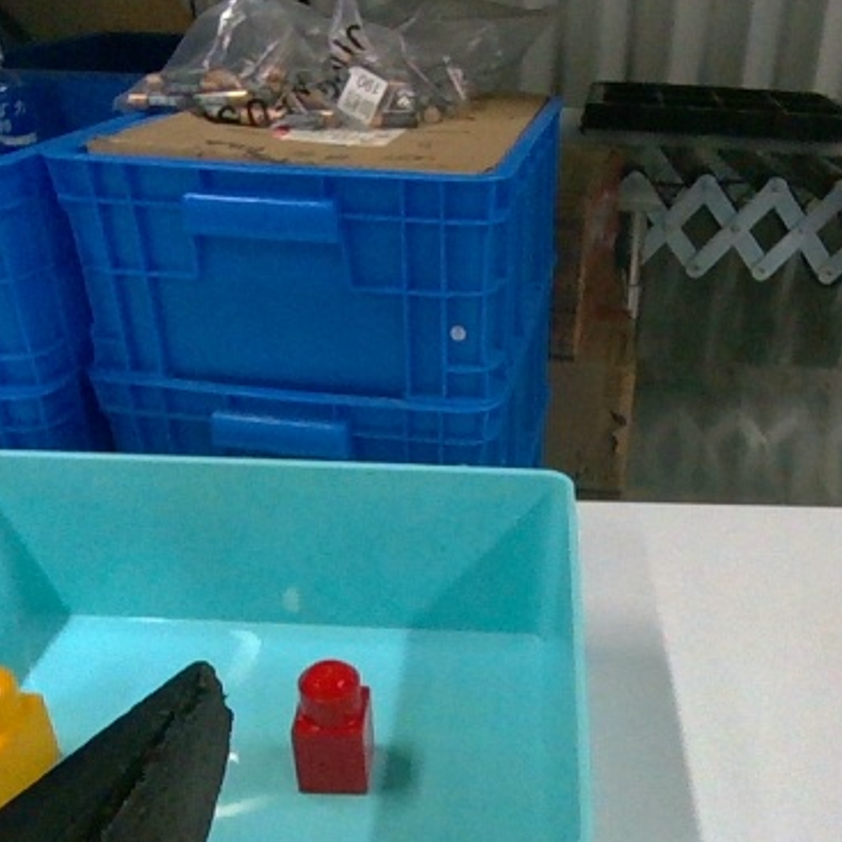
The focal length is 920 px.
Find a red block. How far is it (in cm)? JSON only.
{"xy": [331, 728], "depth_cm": 38.6}
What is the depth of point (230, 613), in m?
0.50
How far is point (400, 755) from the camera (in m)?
0.43
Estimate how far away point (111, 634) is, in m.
0.49
